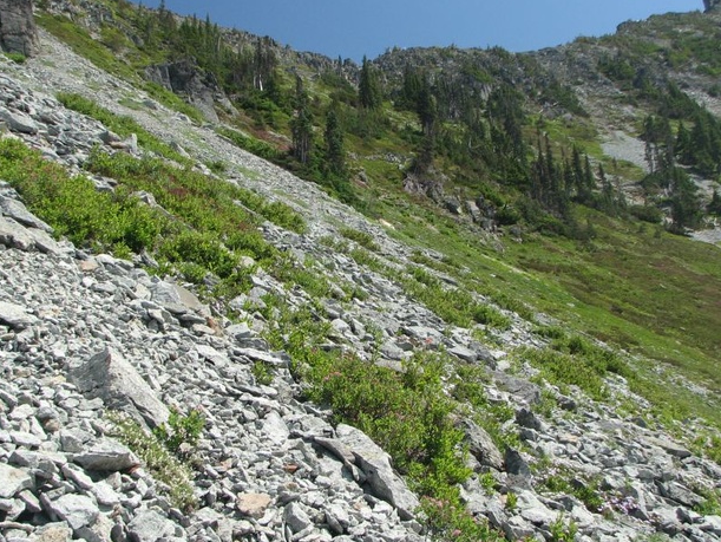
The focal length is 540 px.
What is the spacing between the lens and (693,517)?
11937 millimetres

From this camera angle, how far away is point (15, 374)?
7.56m

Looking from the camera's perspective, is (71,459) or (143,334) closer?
(71,459)

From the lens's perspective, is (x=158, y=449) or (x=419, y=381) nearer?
(x=158, y=449)

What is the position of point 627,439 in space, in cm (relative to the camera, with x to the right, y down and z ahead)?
(764, 482, 1551)

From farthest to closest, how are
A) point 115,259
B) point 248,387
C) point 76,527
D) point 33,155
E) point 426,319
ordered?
point 426,319 → point 33,155 → point 115,259 → point 248,387 → point 76,527

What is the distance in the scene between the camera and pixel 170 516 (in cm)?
661

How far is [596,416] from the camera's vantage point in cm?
1667

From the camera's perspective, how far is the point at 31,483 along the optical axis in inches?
226

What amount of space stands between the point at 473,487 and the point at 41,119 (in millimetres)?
19653

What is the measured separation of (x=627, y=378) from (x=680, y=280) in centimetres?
5610

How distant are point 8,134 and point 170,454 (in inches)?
561

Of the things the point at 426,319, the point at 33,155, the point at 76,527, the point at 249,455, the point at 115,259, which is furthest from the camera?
the point at 426,319

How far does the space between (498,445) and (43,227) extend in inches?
442

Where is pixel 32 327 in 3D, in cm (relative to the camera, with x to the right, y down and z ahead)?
(-501, 86, 853)

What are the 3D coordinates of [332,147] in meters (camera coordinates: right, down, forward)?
(-3.54, -15.72, 68.71)

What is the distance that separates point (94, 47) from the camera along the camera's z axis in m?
77.4

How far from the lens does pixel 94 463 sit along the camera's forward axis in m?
6.49

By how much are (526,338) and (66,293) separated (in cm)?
1896

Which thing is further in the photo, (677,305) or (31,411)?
(677,305)

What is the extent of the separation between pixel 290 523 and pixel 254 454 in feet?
4.64

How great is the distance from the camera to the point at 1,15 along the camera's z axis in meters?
55.0

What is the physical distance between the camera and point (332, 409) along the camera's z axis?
1044 cm
